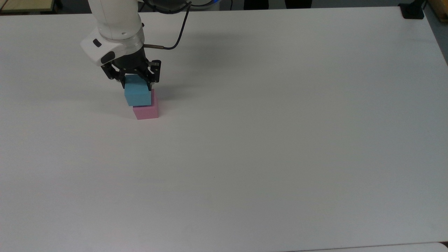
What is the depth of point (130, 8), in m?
0.574
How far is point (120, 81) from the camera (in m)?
0.809
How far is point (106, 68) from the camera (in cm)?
75.2
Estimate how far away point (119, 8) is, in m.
0.557
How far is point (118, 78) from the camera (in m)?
0.789
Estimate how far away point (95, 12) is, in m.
0.566
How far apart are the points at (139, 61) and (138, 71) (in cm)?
4.4
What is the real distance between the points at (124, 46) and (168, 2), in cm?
12.5
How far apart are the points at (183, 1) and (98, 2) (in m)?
0.168
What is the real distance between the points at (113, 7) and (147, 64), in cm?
20.5
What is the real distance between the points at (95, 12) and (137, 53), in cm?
13.6
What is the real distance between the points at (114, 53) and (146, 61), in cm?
12.0
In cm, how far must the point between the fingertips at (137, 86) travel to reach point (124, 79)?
3.6
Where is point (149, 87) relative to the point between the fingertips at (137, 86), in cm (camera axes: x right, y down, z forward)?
3.6, 0.5, -0.9
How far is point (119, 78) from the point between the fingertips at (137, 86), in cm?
6.2
